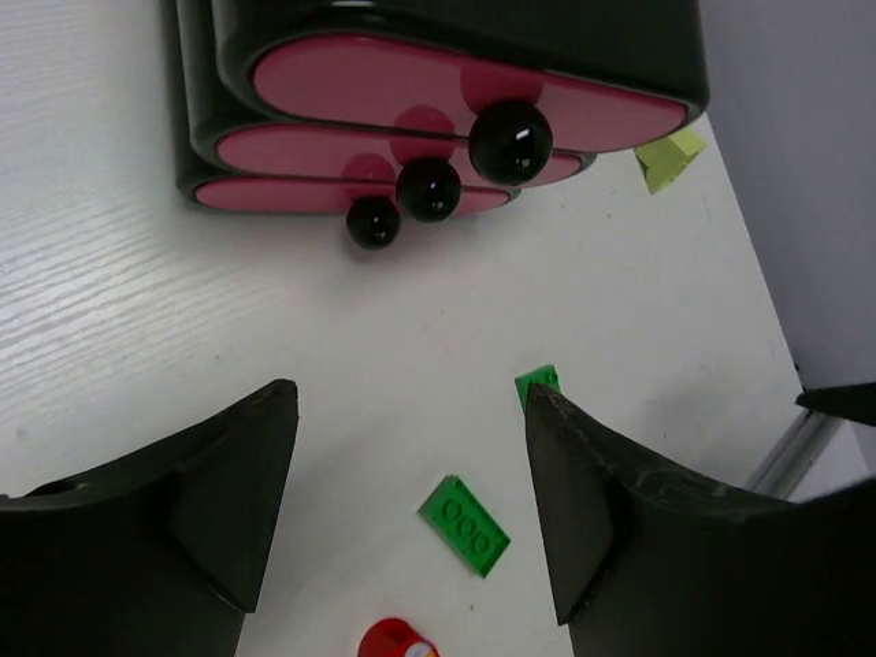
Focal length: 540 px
Direction to move the green brick at <452, 509> so it's aligned with the gripper (right/left, image frame)?
(a) right
(b) left
(b)
Image-space vertical direction needed to move the green brick at <452, 509> onto the black knob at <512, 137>: up or down?
(a) up
(b) down
(a)
Do the jaws appear to the left of the black knob?
(a) Yes
(b) No
(a)
Imagine the robot picked up the green brick at <452, 509> and placed it at the black knob. Would it have moved the object closer to the camera or farther from the camera?
(a) farther
(b) closer
(b)
